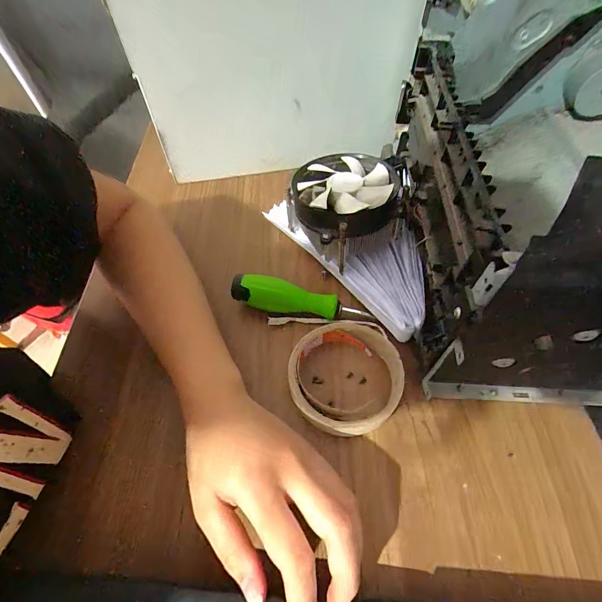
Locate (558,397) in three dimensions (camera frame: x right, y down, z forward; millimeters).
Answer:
(204, 77, 269)

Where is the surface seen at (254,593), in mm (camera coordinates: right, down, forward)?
(-24, 151, 175)

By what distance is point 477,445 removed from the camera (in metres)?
0.252

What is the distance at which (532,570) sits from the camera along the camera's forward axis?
0.697 ft

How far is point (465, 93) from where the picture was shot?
0.342 metres

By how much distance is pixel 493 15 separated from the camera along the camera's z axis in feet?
0.940

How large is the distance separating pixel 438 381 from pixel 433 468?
0.204ft

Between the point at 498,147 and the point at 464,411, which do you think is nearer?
the point at 464,411

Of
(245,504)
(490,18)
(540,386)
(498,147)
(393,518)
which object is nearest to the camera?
(245,504)

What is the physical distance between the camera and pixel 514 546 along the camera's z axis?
0.219 metres

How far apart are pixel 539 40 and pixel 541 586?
42.9 cm

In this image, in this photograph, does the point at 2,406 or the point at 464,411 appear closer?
the point at 2,406

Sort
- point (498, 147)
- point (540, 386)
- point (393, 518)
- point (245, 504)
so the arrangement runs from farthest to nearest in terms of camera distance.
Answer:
point (498, 147), point (540, 386), point (393, 518), point (245, 504)

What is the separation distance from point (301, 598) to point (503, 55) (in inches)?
17.41

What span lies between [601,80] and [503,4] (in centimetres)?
11.9

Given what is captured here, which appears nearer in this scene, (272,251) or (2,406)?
(2,406)

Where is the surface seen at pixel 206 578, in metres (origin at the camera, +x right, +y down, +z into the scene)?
(-0.054, 0.157, 0.193)

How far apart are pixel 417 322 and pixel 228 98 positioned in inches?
13.01

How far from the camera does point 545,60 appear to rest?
0.322 metres

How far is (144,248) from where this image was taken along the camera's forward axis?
311 millimetres

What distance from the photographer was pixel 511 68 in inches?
12.79

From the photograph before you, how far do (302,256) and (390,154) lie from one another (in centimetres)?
16.3

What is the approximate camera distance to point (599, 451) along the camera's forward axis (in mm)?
240
